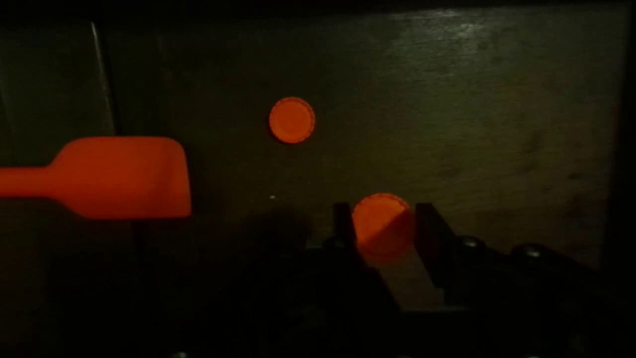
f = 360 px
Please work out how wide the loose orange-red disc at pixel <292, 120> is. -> Something like 1.3 inches.
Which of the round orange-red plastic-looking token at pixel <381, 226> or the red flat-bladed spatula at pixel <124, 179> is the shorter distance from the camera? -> The round orange-red plastic-looking token, it seems.
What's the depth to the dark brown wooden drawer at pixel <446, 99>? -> 10.4 inches from the camera.
